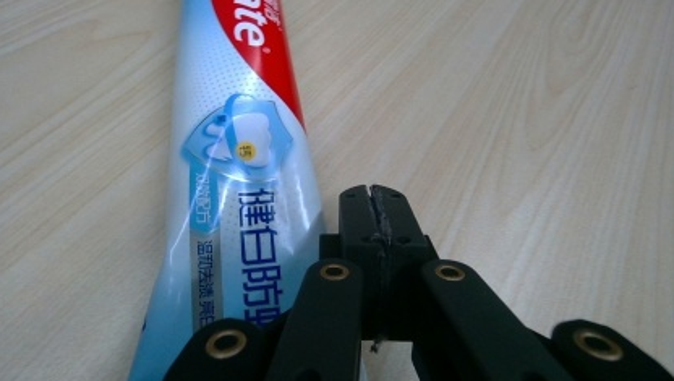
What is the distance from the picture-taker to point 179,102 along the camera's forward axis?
0.113m

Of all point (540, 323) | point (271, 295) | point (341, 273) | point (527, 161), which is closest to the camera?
point (341, 273)

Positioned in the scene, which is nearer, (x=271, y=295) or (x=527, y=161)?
(x=271, y=295)

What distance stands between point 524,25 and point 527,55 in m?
0.027

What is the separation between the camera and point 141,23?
0.516 feet

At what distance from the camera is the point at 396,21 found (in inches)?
7.21

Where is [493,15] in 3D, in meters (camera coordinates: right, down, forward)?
(0.089, -0.099, 0.198)

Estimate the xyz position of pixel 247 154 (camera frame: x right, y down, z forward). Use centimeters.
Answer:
(-2.6, -1.0, 10.3)

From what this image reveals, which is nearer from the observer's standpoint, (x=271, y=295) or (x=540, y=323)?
(x=271, y=295)

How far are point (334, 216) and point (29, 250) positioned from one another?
9.3 cm

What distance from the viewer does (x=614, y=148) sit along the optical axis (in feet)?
0.527

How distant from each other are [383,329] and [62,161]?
120 millimetres

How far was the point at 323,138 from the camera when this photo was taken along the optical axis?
14.1cm

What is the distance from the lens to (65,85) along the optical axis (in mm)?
136

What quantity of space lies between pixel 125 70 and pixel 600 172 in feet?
0.676

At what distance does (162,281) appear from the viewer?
0.310 ft

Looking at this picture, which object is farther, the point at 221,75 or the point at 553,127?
the point at 553,127

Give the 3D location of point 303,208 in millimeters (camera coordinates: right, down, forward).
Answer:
(-9, 5, 94)

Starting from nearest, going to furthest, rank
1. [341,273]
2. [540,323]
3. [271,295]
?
[341,273] < [271,295] < [540,323]

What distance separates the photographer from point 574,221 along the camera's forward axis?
13.8 centimetres

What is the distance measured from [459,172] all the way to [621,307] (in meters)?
0.074

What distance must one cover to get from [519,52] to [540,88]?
25mm

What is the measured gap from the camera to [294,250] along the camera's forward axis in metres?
0.098
